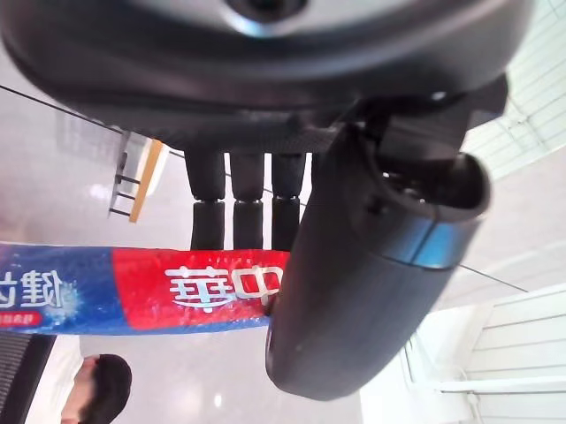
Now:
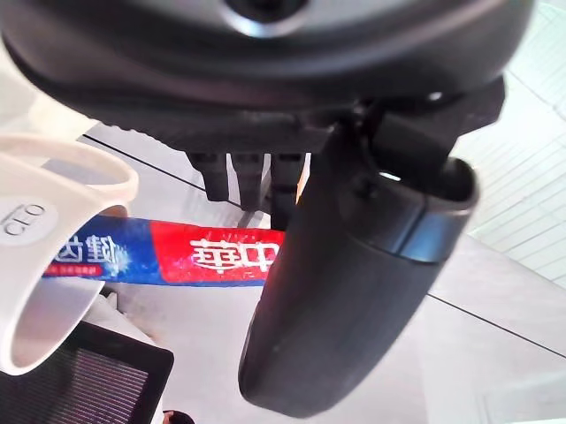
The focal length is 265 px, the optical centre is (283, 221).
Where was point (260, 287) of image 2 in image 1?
moved
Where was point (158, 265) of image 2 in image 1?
moved
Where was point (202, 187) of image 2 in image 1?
moved
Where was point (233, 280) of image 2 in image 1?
moved
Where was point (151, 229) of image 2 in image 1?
moved
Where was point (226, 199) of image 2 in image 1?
moved
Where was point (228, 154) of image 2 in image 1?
on the gripper
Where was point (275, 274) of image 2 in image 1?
on the gripper
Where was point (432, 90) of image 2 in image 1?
on the gripper
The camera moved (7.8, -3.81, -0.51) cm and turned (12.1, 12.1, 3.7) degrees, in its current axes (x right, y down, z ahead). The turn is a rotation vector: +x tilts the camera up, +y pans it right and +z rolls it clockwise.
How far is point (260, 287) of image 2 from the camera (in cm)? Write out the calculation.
Same point in image 1: it moved, so can't triangulate
Estimated depth ~ 6.3 cm
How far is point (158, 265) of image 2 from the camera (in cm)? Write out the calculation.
Same point in image 1: it moved, so can't triangulate
Estimated depth ~ 5.3 cm
